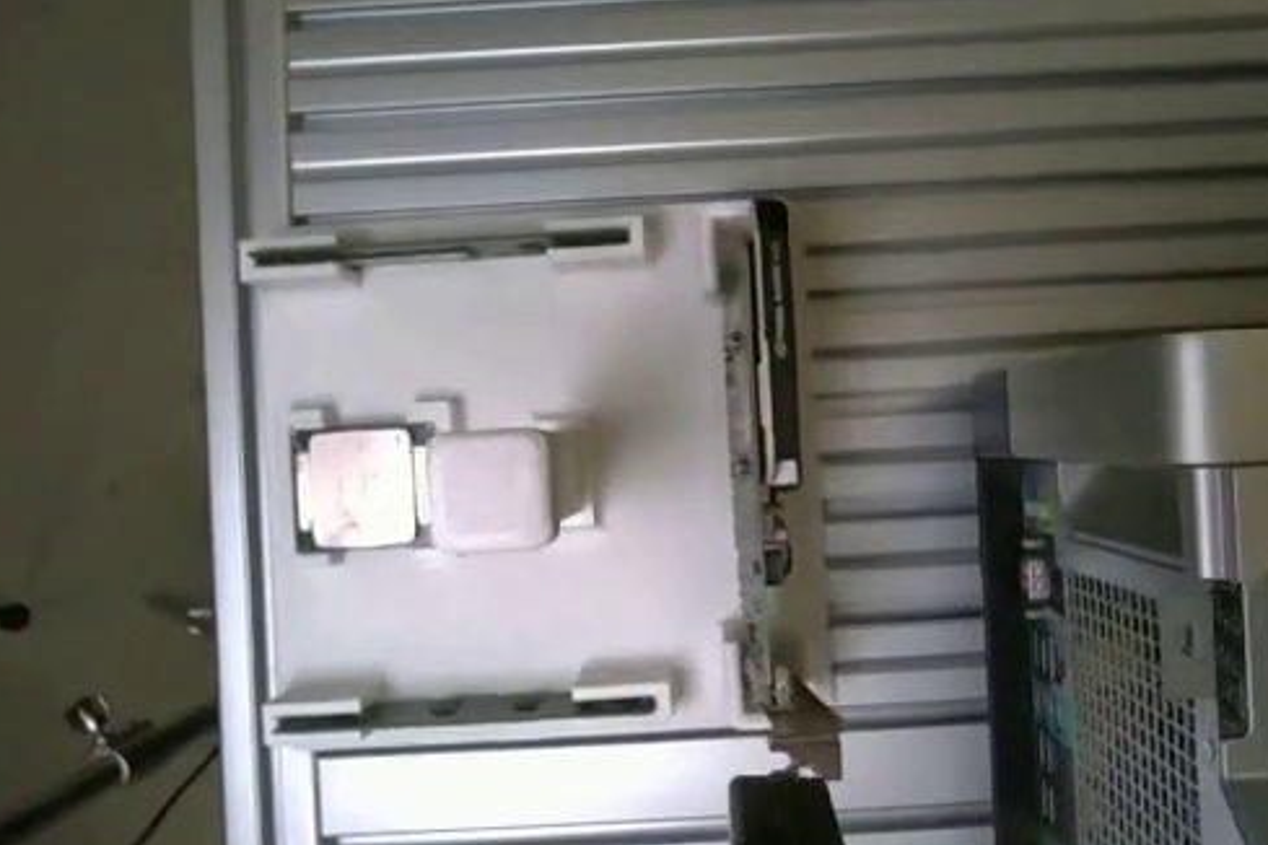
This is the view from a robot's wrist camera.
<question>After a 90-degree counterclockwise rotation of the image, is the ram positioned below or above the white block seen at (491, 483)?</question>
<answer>Above</answer>
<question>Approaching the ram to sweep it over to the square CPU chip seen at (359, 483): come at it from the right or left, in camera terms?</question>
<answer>Right</answer>
